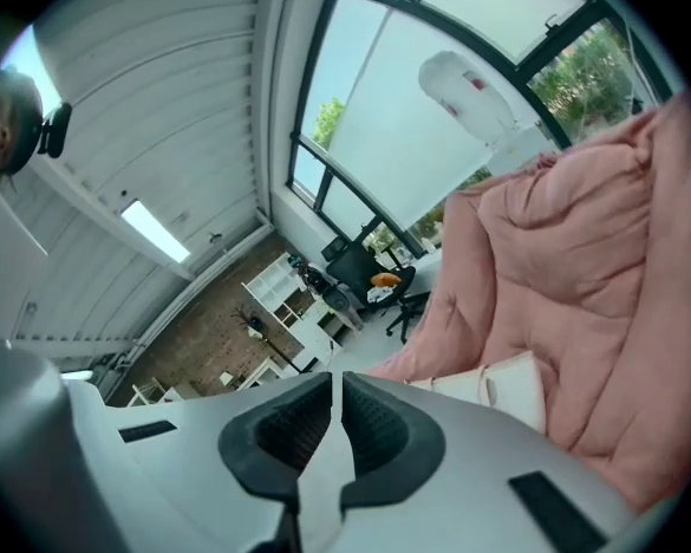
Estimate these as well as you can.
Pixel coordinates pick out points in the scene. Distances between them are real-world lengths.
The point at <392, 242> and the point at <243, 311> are 2.89 m apart.
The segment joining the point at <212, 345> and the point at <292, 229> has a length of 2.67 m.
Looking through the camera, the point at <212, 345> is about 2.71 m away.
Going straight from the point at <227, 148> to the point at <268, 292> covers 2.35 m.
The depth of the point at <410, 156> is 1.43 m.
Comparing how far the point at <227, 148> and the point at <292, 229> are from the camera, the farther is the point at <292, 229>.
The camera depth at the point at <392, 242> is 1.76 m.
